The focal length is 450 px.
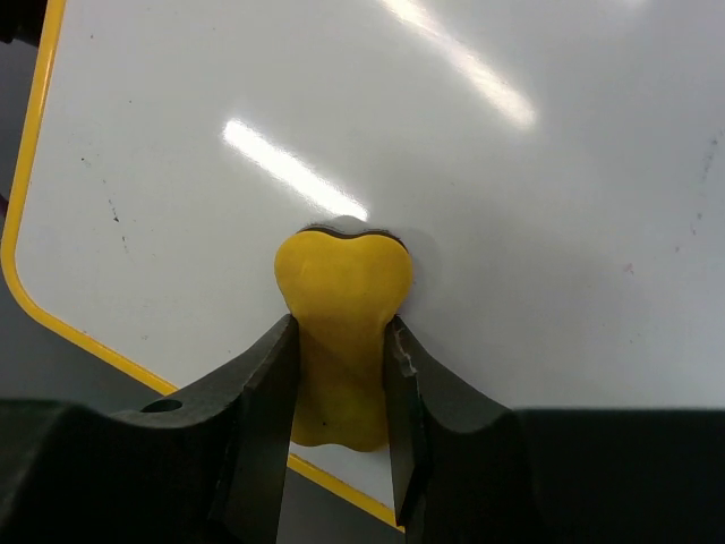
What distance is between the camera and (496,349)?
149mm

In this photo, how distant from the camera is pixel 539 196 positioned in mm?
131

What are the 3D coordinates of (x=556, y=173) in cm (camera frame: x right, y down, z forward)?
(5.6, -3.1, 12.9)

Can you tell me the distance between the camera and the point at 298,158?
0.141m

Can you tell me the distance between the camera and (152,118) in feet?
0.486

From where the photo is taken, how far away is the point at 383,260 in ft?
0.399

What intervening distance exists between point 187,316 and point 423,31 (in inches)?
4.96

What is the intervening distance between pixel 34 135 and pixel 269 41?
0.099m

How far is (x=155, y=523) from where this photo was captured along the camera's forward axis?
0.054 m

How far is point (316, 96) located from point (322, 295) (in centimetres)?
6.0

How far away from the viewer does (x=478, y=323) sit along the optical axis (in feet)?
0.483

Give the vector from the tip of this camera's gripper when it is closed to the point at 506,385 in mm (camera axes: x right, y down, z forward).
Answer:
(56, 20, 2)

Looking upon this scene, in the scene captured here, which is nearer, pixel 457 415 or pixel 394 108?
pixel 457 415

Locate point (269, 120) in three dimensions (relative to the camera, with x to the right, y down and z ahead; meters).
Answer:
(-0.030, -0.050, 0.139)

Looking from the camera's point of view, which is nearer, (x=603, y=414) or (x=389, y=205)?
(x=603, y=414)

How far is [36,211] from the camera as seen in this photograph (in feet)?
0.559

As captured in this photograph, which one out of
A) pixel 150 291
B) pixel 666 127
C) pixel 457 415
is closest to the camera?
pixel 457 415

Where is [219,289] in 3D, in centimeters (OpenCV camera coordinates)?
(-5.2, 0.4, 16.1)

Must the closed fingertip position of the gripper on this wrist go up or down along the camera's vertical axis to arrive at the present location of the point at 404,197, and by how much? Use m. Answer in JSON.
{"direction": "up", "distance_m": 0.042}

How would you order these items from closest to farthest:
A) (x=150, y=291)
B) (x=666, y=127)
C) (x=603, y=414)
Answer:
(x=603, y=414)
(x=666, y=127)
(x=150, y=291)

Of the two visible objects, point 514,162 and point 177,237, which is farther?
point 177,237

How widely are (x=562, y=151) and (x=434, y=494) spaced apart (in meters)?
0.105

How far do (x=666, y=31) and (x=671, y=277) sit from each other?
0.221 feet

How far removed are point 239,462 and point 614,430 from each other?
0.063 m

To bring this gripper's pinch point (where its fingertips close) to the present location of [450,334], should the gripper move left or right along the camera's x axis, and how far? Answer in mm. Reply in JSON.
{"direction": "right", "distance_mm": 36}

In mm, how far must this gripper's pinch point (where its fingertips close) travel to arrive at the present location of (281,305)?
25

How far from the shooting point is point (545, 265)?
13.7cm
